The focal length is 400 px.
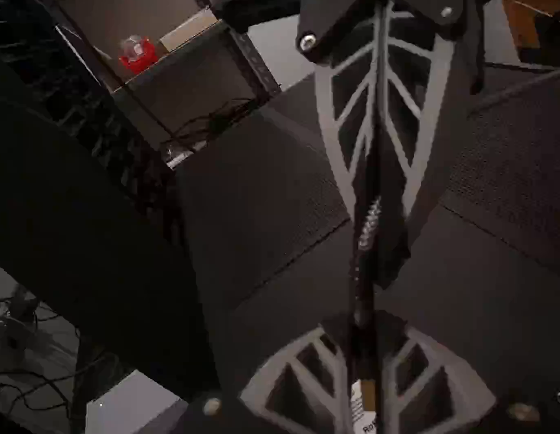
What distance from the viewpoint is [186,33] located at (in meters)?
1.272

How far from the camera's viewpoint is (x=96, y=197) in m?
0.388

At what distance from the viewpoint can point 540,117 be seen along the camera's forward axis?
247 millimetres

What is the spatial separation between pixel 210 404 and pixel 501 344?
13.1 cm

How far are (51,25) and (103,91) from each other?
0.120 meters

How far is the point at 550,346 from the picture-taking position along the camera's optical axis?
13.9 centimetres

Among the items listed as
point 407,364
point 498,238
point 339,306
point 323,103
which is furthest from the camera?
point 339,306

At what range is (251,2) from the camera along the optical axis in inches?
6.02

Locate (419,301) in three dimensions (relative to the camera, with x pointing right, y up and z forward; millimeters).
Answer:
(71, -44, 196)

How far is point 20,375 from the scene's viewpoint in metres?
1.108

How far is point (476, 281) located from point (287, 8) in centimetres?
15.1

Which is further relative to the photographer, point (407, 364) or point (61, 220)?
point (61, 220)

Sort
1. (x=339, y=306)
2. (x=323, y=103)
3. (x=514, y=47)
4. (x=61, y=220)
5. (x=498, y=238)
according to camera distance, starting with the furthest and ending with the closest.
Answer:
1. (x=514, y=47)
2. (x=61, y=220)
3. (x=339, y=306)
4. (x=498, y=238)
5. (x=323, y=103)

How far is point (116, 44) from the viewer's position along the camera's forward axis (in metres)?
1.489

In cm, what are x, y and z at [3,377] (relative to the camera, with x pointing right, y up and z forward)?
(-76.7, -42.7, 105.5)

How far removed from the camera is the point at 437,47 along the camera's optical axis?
0.097 m

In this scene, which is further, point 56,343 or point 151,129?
point 151,129

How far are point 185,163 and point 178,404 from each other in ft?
1.465

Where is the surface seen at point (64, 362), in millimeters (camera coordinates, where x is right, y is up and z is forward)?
(-723, -475, 1332)

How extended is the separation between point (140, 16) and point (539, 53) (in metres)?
1.469

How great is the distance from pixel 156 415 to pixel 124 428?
0.284 ft

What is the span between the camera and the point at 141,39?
1279 millimetres

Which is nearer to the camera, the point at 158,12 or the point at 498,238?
the point at 498,238
